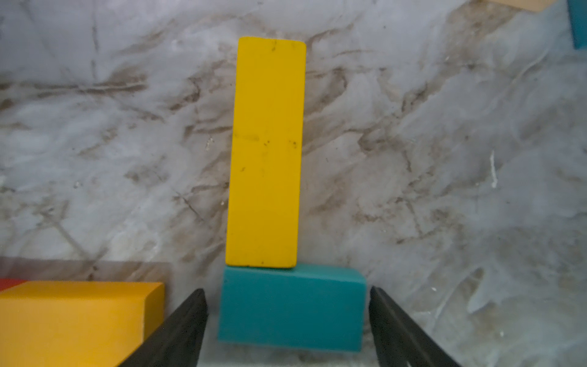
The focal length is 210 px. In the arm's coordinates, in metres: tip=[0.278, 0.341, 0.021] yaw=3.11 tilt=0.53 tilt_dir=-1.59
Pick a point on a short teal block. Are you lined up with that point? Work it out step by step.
Short teal block: at (292, 309)
Where the gripper would land: (290, 300)
Offset right in the picture ~ 0.001 m
Offset up in the picture ~ 0.001 m
Picture right, in the arm's axes = (cos(yaw), sin(yaw)) = (cos(3.11), sin(3.11)) = (-1.000, 0.032)
Picture up, in the arm's axes = (-sin(yaw), cos(yaw)) = (-0.032, -1.000)
Move = offset right * picture right + offset up * picture up = 0.001 * (-1.000, 0.032) + 0.001 * (-0.032, -1.000) = (-0.001, -0.001) m
New position = tip + move = (0.278, 0.341) + (-0.001, -0.001) = (0.277, 0.340) m
Distance to move = sqrt((-0.001)**2 + (-0.001)**2) = 0.001 m
Lined up (within 0.02 m)? 0.001 < 0.02, so yes
